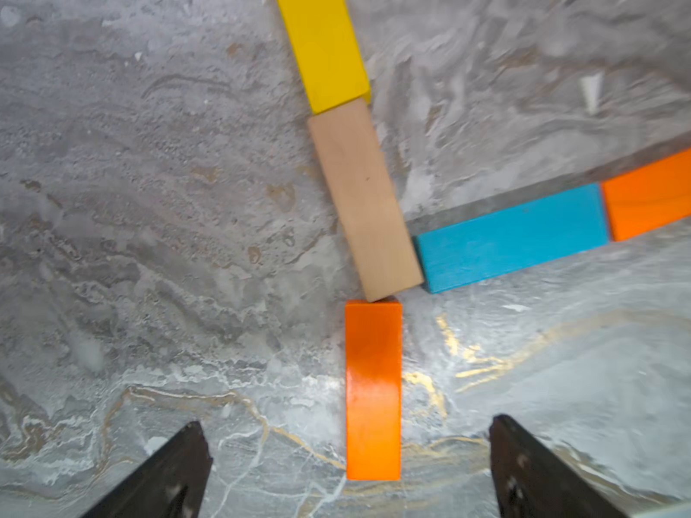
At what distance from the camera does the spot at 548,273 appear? 15.2 centimetres.
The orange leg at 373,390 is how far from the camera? 14.5 centimetres.
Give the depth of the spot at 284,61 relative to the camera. 15.0 centimetres.
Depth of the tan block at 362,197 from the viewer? 13.8 centimetres.
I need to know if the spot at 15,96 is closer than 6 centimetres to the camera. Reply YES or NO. NO.
